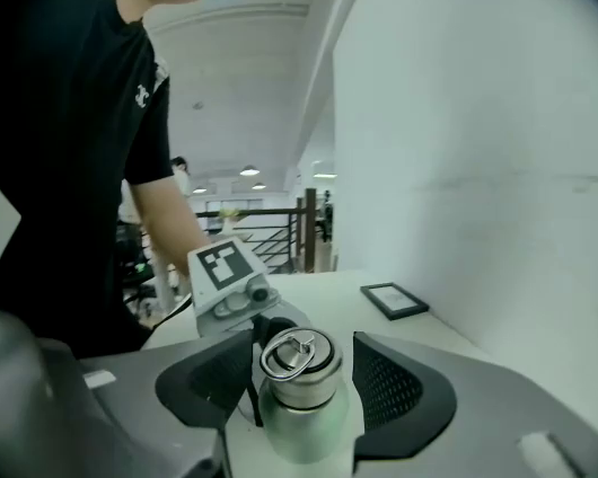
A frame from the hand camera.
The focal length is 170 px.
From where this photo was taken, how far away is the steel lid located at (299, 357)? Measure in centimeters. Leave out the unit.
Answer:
7.7
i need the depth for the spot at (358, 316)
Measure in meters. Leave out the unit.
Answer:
0.341
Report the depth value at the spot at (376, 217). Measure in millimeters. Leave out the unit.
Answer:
568
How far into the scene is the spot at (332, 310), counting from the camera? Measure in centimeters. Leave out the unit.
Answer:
36.8
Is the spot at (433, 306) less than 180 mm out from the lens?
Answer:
no
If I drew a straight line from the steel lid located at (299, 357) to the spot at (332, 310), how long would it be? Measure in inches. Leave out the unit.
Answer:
12.5
